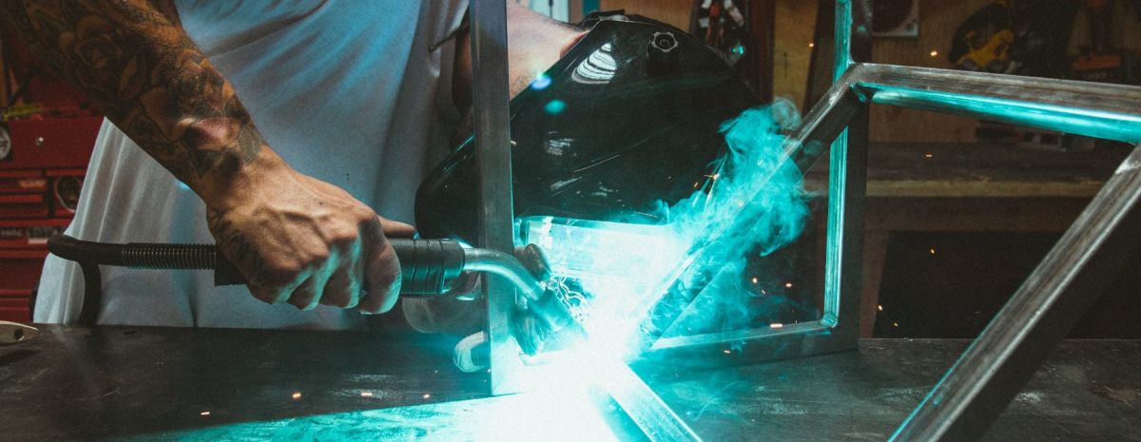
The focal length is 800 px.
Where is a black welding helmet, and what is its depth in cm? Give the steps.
Pixel: (604, 132)
Edges: (418, 221), (730, 67)
Size in pixels = √((730 − 418)² + (221 − 67)²) = 348 px
Actual size ≈ 24.2 cm
Depth = focal length × actual size / size in pixels = 800 × 24.2 / 348 = 55.6 cm
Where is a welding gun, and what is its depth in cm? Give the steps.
Pixel: (413, 267)
Edges: (48, 248), (546, 276)
Size in pixels = √((546 − 48)² + (276 − 248)²) = 499 px
Actual size ≈ 27.9 cm
Depth = focal length × actual size / size in pixels = 800 × 27.9 / 499 = 44.7 cm
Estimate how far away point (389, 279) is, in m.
0.437
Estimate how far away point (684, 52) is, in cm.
55.1
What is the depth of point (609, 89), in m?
0.549
